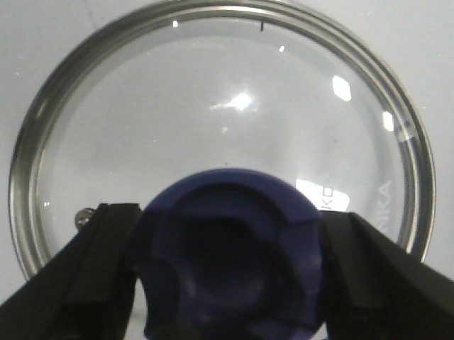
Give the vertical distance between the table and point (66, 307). 3.6 inches
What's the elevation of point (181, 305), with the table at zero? 3.4 inches
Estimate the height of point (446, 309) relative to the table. 4.0 inches
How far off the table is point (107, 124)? 0.0 inches
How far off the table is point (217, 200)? 2.9 inches
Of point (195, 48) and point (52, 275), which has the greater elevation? Point (52, 275)
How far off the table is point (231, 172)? 2.8 inches
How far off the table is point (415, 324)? 3.9 inches
